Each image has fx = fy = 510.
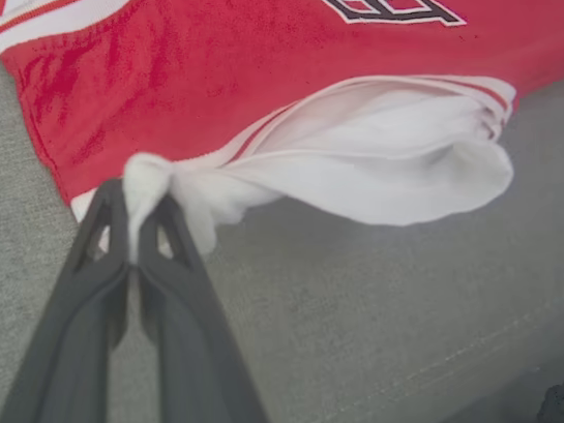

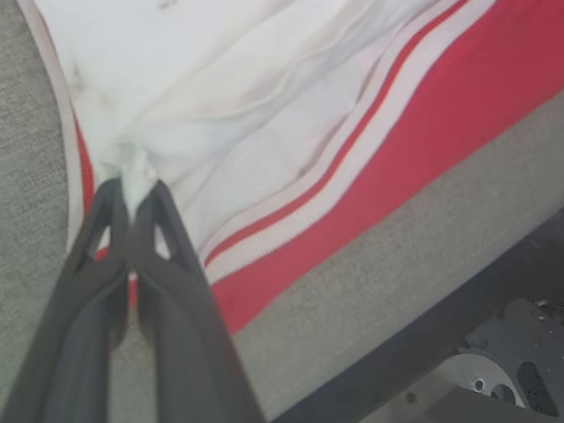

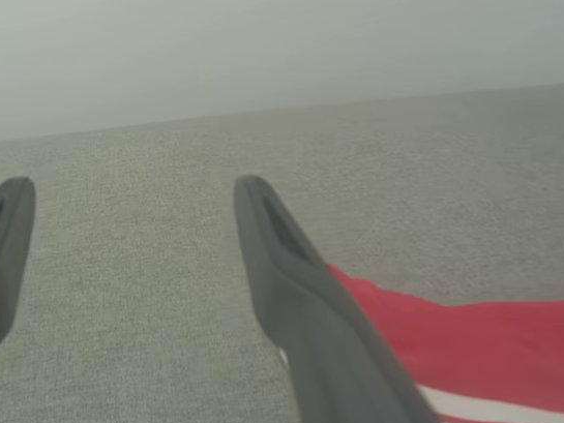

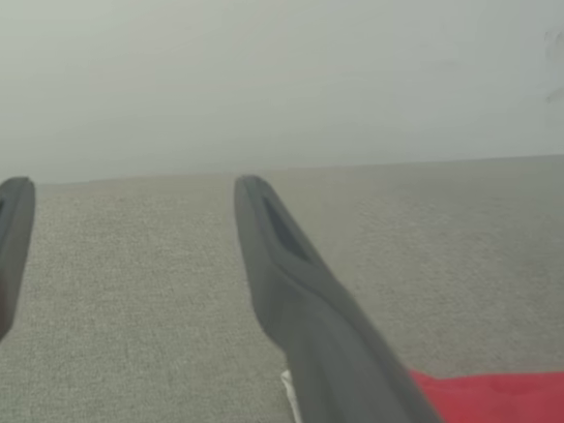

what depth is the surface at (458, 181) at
56.0 centimeters

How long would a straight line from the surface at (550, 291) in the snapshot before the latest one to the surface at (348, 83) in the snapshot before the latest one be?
46.7 centimeters

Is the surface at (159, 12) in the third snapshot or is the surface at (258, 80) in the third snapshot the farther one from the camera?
the surface at (258, 80) in the third snapshot

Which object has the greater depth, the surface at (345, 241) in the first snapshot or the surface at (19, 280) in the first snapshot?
the surface at (345, 241) in the first snapshot

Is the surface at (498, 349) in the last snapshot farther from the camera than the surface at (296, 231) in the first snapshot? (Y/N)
Y

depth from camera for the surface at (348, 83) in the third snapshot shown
72.1 centimeters

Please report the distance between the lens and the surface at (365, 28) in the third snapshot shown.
68.4 centimeters

